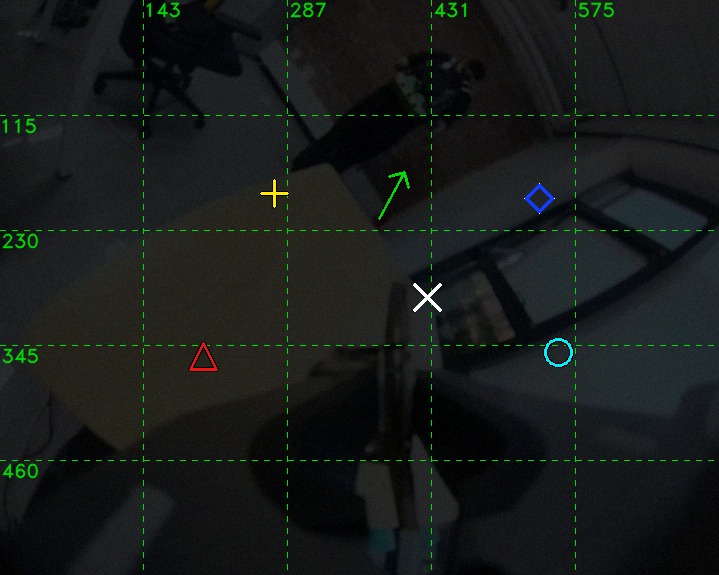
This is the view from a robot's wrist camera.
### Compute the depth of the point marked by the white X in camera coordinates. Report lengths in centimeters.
176.1

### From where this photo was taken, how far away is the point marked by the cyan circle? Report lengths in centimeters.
71.1

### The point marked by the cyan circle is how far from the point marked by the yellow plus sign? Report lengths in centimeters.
115.2

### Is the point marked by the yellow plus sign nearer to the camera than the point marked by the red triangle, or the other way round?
point marked by the red triangle

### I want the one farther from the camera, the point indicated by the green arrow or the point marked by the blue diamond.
point indicated by the green arrow

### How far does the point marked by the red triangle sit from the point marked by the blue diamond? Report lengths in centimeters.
188.0

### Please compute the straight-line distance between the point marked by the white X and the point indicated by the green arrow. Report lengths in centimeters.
151.7

